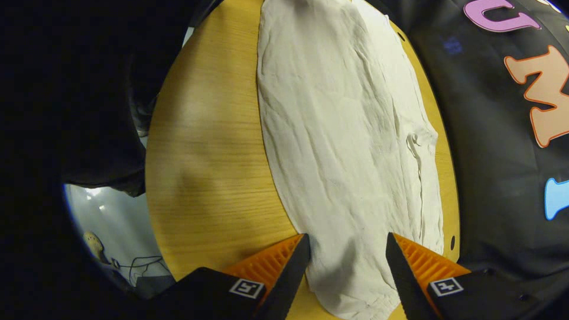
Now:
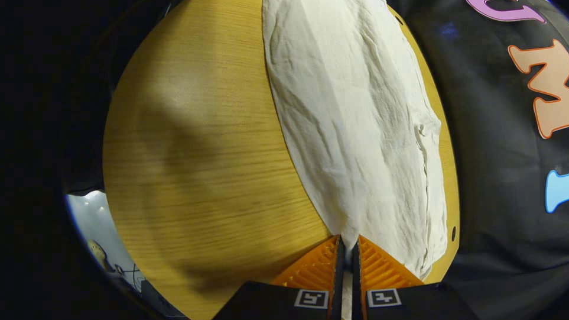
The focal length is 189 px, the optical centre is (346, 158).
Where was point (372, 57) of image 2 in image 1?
[365, 71]
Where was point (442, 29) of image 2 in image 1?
[442, 44]
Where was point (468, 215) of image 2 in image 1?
[468, 226]
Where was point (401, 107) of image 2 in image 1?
[388, 116]
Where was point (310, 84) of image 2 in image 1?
[312, 98]
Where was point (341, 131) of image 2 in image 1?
[336, 136]
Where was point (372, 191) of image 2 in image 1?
[362, 188]
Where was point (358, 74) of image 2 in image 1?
[354, 90]
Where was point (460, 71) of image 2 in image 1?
[459, 85]
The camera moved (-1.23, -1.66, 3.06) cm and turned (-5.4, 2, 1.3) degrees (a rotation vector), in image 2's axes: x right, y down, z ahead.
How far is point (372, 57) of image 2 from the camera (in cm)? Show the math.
Same point in image 1: (365, 71)
Lens distortion: too large to triangulate
Estimated depth ≈ 19.6 cm
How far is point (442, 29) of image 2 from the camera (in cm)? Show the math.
Same point in image 1: (442, 44)
Lens distortion: too large to triangulate
Estimated depth ≈ 48.1 cm
